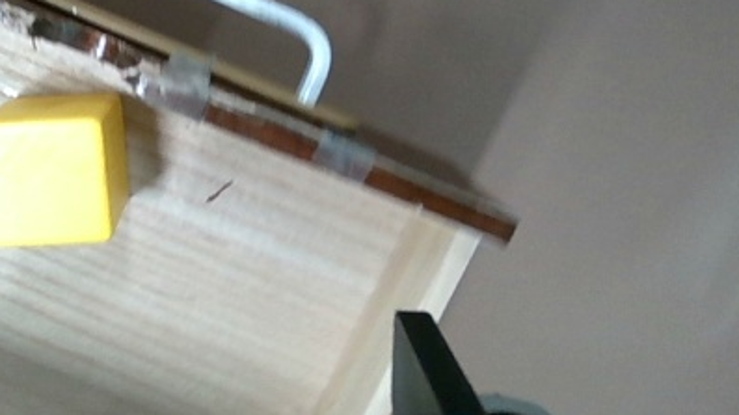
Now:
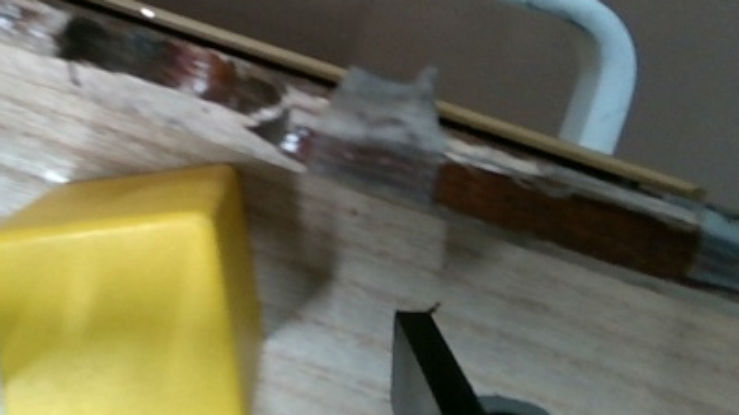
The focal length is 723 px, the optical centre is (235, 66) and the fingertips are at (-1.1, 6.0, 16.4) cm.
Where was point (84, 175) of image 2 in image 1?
[29, 93]
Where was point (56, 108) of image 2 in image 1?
[15, 52]
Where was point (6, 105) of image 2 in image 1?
out of view
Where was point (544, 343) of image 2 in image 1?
[289, 206]
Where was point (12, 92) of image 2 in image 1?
out of view
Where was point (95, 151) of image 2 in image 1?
[37, 79]
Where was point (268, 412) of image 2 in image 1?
[130, 237]
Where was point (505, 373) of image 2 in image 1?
[265, 222]
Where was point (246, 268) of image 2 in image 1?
[122, 154]
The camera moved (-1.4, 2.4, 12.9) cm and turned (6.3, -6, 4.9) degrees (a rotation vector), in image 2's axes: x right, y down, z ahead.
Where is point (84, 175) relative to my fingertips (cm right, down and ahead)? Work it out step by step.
Match in image 1: (29, 93)
Lens distortion: small
Corrected for the turn = (29, 93) rotated by (-6.3, 6, -4.9) degrees = (113, 186)
Parallax in x = 113 − 84 = 29 px
Pixels from centre = 113 − 235 = -122 px
Depth = (focal length × move right − pixels from centre × move ahead) ÷ parallax = (723 × (-1.4) − (-122) × 12.9) ÷ 29 = (-1012.2 − (-1573.8)) ÷ 29 = 561.6 ÷ 29 = 19.4 cm
Right of the camera = (x − centre x) × depth ÷ focal length = (84 − 235) × 19.4 ÷ 723 = -4.1 cm
Down from the camera = (y − centre y) × depth ÷ focal length = (175 − 66) × 19.4 ÷ 723 = 2.9 cm
From the fingertips = (right, down, depth) − fingertips = (-4.1, 2.9, 19.4) − (-1.1, 6.0, 16.4) = (-3.0, -3.1, 3.0) cm
If I closed now, would that point be between the fingertips? no
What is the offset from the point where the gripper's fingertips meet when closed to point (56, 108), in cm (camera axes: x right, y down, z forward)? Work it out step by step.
Match in image 1: (15, 52)
Lens distortion: small
Corrected for the turn = (15, 52) rotated by (-6.3, 6, -4.9) degrees = (98, 146)
Parallax in x = 98 − 56 = 42 px
Pixels from centre = 98 − 235 = -137 px
Depth = (focal length × move right − pixels from centre × move ahead) ÷ parallax = (723 × (-1.4) − (-137) × 12.9) ÷ 42 = (-1012.2 − (-1767.3)) ÷ 42 = 755.1 ÷ 42 = 18.0 cm
Right of the camera = (x − centre x) × depth ÷ focal length = (56 − 235) × 18.0 ÷ 723 = -4.5 cm
Down from the camera = (y − centre y) × depth ÷ focal length = (108 − 66) × 18.0 ÷ 723 = 1.0 cm
From the fingertips = (right, down, depth) − fingertips = (-4.5, 1.0, 18.0) − (-1.1, 6.0, 16.4) = (-3.4, -5.0, 1.6) cm
If I closed now, would that point be between the fingertips? no
